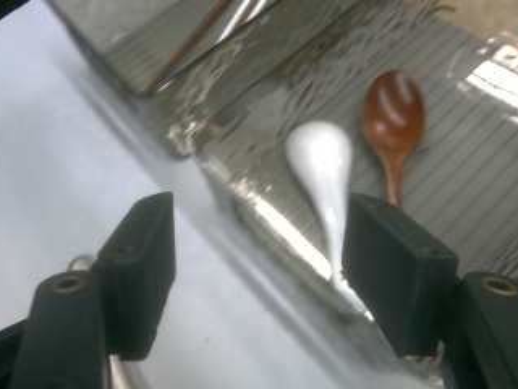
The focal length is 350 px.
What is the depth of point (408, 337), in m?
0.073
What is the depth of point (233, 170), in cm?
25.5
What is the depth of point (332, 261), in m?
0.215
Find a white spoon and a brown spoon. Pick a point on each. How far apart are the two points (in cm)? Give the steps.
White spoon: pixel (318, 143), depth ≈ 23.7 cm
Brown spoon: pixel (394, 115), depth ≈ 23.1 cm
Gap across the image ≈ 5.2 cm
Depth gap = 23.7 - 23.1 = 0.6 cm
Distance = √(gap across the image² + depth gap²) = √(5.2² + 0.6²) = 5.2 cm
